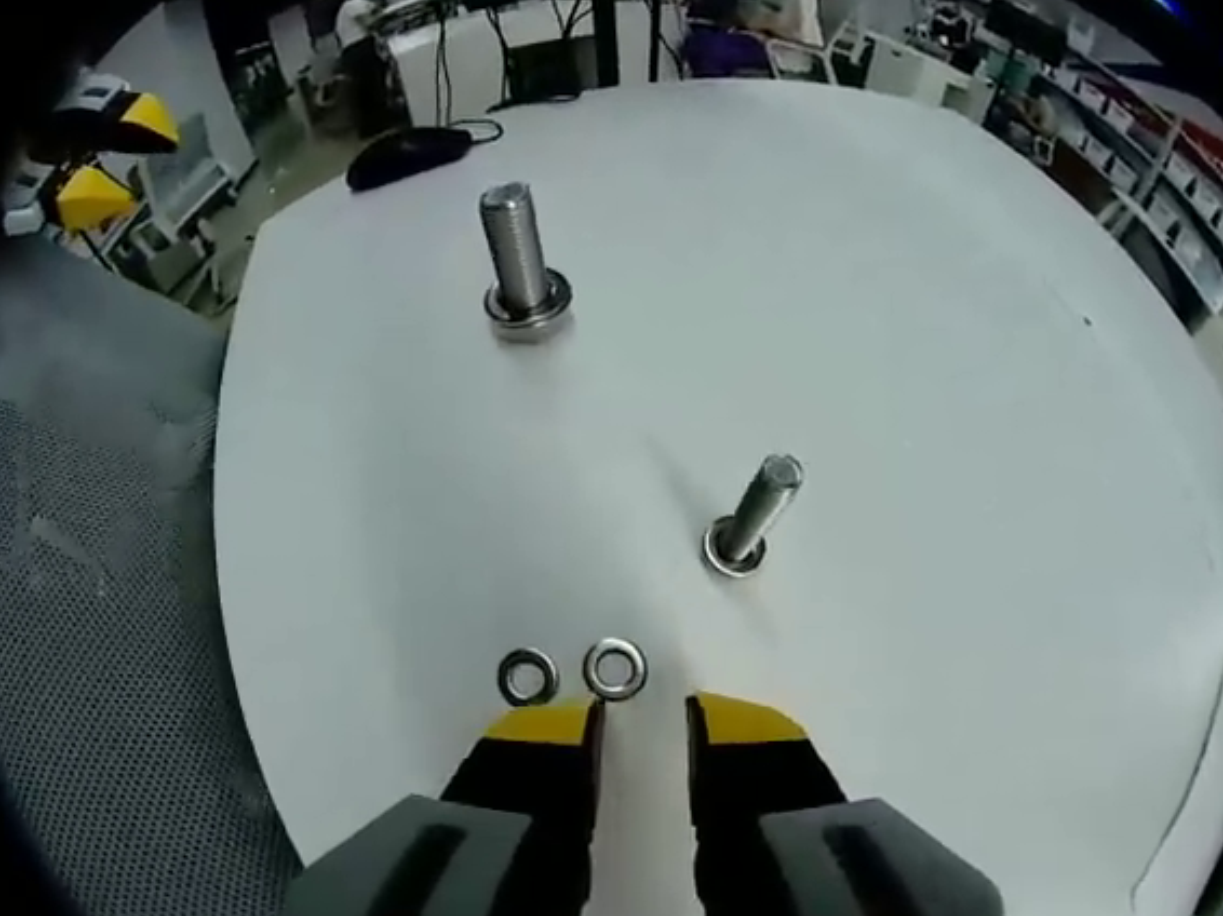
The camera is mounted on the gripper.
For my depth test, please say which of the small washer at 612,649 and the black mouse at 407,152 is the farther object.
black mouse

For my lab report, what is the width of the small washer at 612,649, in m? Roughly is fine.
0.02

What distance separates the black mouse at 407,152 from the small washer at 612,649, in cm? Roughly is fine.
39

